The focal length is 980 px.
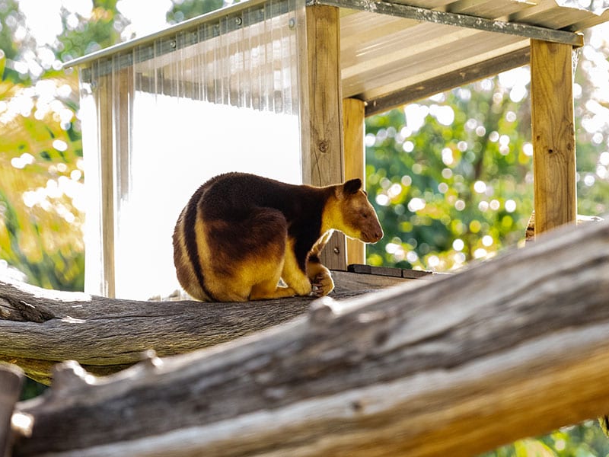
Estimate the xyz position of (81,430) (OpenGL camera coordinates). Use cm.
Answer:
(-46, -42, -204)

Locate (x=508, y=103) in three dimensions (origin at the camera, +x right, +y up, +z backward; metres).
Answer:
(3.51, 2.16, -17.03)

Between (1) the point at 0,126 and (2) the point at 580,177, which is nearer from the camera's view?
(1) the point at 0,126

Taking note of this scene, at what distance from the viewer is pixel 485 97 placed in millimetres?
17210

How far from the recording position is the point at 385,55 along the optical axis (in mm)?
7551

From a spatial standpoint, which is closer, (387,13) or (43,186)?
(387,13)

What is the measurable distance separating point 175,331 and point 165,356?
0.17m

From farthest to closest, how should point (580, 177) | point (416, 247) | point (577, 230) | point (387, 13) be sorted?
point (580, 177), point (416, 247), point (387, 13), point (577, 230)

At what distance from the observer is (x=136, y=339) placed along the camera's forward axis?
4.68 m

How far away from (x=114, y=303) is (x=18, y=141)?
433 cm

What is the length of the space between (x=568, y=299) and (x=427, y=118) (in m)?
14.6

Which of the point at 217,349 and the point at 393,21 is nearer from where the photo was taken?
the point at 217,349

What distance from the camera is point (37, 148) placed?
8.88 m

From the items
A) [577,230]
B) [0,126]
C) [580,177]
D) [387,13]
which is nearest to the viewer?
[577,230]

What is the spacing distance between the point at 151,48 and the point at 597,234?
226 inches

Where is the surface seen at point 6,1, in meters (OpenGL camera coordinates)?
(-5.80, 4.42, -19.09)

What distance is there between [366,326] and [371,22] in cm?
510

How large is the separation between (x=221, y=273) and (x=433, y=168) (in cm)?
1093

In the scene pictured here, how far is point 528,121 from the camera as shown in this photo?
1810 cm

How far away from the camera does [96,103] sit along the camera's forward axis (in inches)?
296

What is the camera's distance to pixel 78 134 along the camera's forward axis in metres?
15.2

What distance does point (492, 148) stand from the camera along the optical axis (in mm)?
16365

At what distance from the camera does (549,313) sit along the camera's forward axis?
5.75 feet
